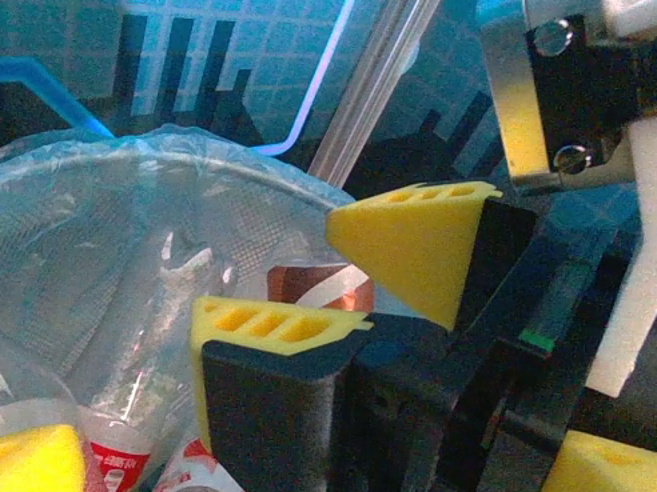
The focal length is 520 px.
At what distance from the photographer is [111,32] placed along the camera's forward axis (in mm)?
368

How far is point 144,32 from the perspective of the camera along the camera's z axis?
388mm

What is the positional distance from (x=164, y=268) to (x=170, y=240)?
16mm

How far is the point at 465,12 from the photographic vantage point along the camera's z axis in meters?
0.56

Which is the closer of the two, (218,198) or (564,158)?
(564,158)

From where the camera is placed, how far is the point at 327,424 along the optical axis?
9.9 cm

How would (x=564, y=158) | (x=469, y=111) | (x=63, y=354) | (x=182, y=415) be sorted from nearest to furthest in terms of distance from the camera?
(x=564, y=158) < (x=63, y=354) < (x=182, y=415) < (x=469, y=111)

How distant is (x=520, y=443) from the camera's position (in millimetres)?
86

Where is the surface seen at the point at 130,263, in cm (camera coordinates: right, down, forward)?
(-10.8, 0.9, 27.7)

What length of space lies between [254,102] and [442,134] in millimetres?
220

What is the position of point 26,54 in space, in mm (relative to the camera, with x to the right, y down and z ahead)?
(-200, -127, 333)

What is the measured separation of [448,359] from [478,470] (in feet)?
0.08

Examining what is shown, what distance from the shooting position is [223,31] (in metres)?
0.44

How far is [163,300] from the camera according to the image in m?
0.28

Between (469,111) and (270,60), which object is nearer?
(270,60)

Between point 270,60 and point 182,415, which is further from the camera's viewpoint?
point 270,60

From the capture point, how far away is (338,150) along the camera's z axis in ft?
2.18

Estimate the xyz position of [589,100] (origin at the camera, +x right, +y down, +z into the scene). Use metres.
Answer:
(0.042, -0.024, 0.088)

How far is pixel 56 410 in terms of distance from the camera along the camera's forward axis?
185 mm

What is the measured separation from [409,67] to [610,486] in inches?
23.29

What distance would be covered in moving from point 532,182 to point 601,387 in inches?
1.74

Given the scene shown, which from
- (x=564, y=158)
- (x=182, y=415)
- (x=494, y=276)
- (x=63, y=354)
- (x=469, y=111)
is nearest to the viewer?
(x=564, y=158)

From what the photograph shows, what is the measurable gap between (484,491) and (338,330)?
40 millimetres
